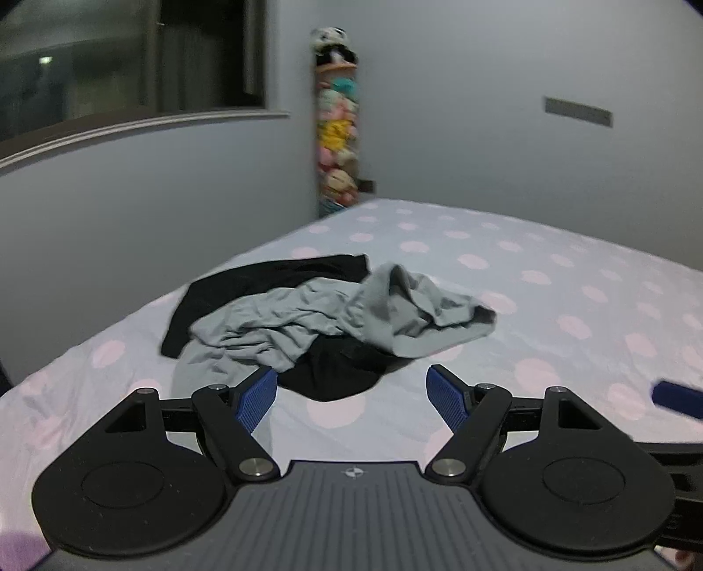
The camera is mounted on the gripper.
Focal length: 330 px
1. What's the range from the camera to the point at [254, 296]?
a: 31 centimeters
b: 53 centimeters
b
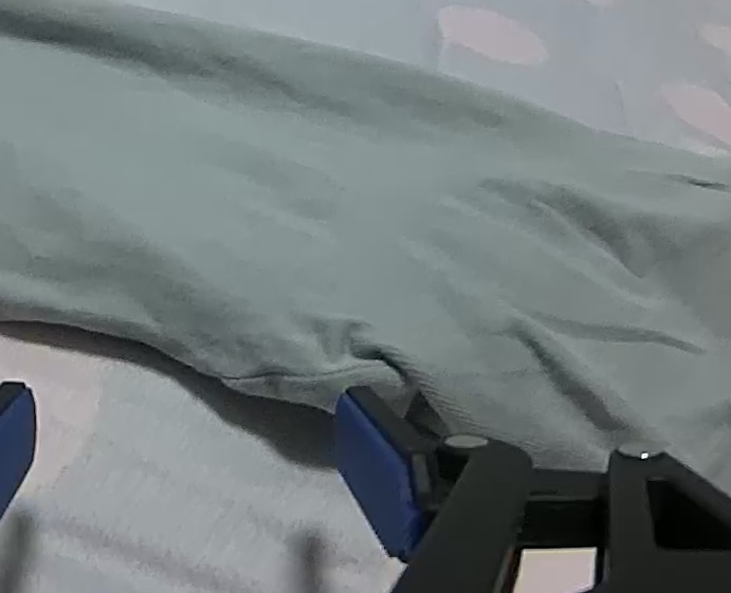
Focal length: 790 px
2. What's the range from the camera to the point at [506, 505]?
a: 5 centimeters
b: 14 centimeters
c: 9 centimeters
c
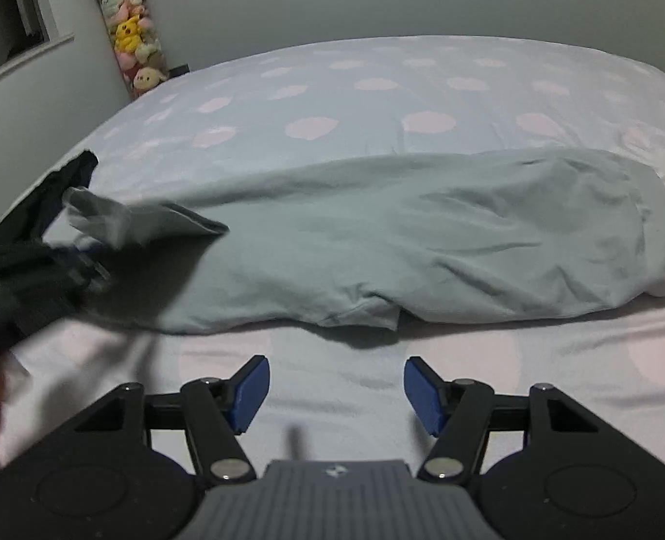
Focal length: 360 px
3. What's the range from the camera to the point at [153, 25]?
a: 213 centimeters
b: 139 centimeters
b
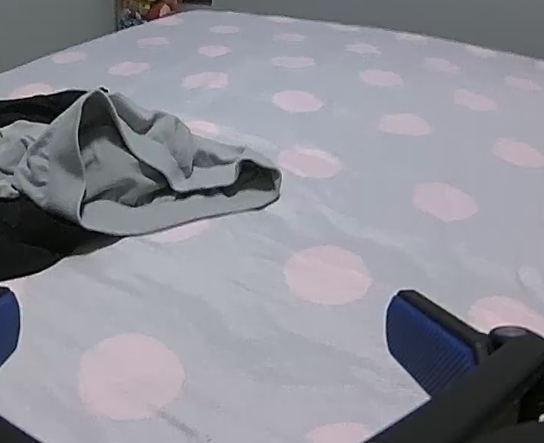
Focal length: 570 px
4. What's the range from the camera to the point at [97, 64]?
a: 87 centimeters
b: 49 centimeters
a
